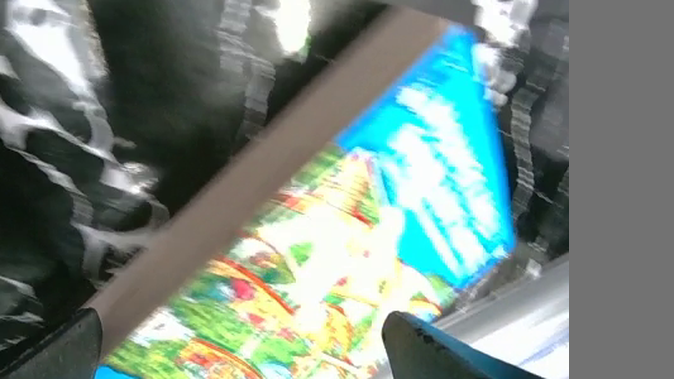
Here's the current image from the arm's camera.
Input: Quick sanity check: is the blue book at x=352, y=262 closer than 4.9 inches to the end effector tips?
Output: Yes
